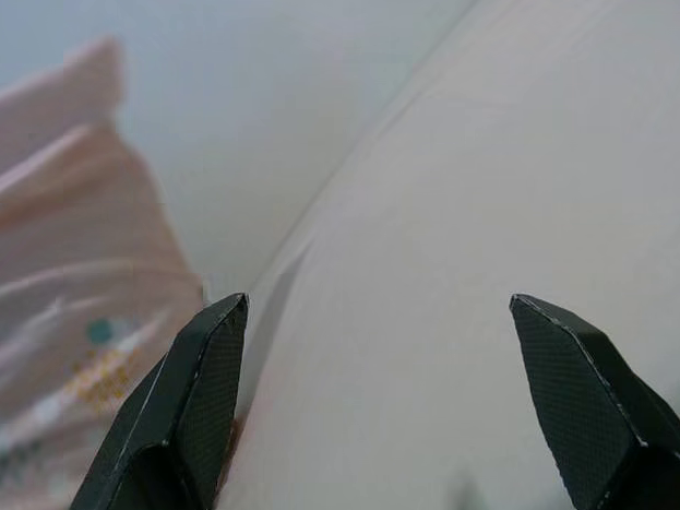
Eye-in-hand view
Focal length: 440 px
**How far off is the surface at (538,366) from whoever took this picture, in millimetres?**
98 mm

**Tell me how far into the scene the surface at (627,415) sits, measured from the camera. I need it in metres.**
0.068 m

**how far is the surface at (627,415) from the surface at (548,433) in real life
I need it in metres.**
0.028 m

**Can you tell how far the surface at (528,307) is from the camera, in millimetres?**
104 mm

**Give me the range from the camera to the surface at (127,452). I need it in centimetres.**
6.4 cm

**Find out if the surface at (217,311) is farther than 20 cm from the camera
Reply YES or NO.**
NO

